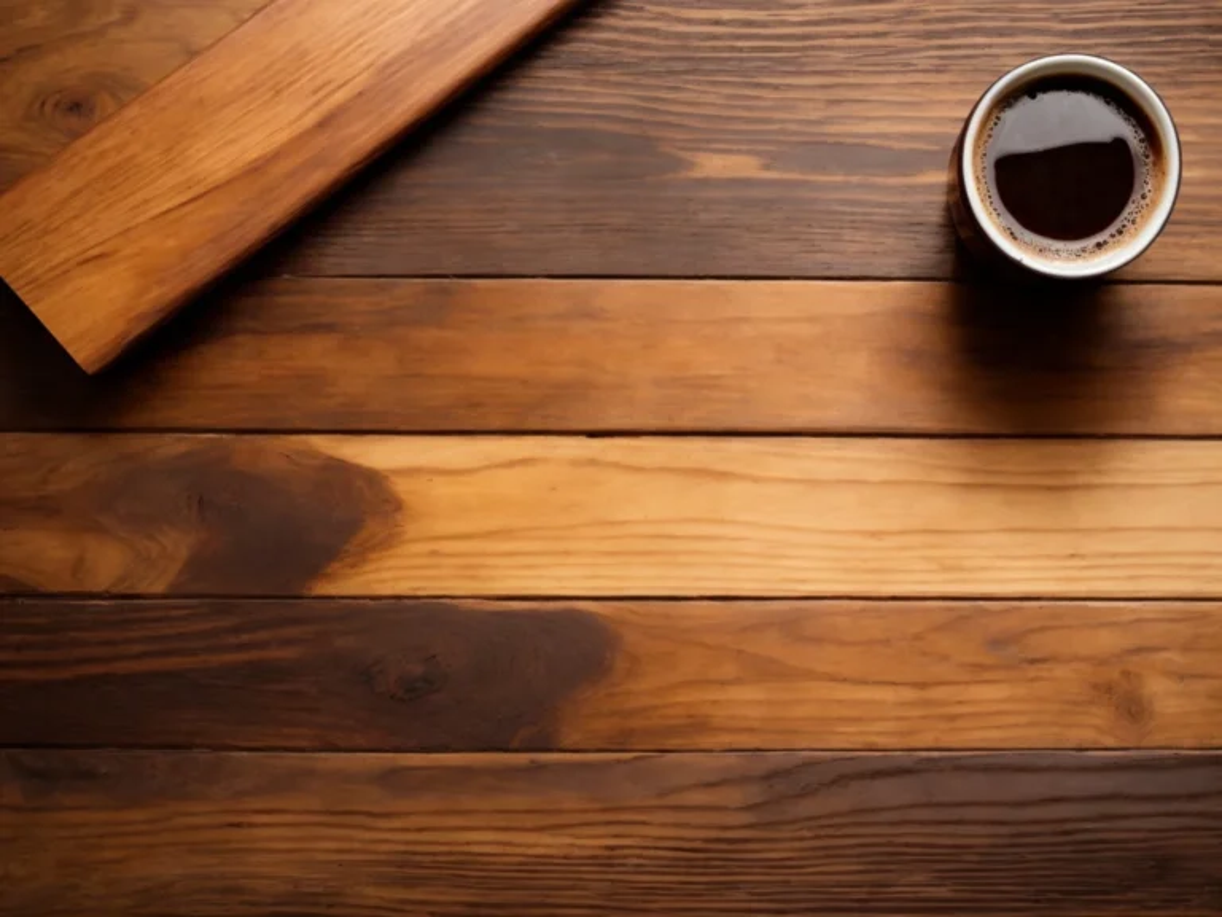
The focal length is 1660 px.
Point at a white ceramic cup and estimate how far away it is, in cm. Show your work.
Location: (987, 222)
Endpoints: (958, 233), (1165, 107)
Size in pixels = sqrt((1165 - 958)**2 + (233 - 107)**2) = 242 px
Physical size ~ 8.4 cm
Distance from the camera = focal length * physical size / size in pixels = 1660 * 8.4 / 242 = 57.6 cm
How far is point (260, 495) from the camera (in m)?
0.611
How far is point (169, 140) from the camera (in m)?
0.599
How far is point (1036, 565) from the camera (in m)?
0.611
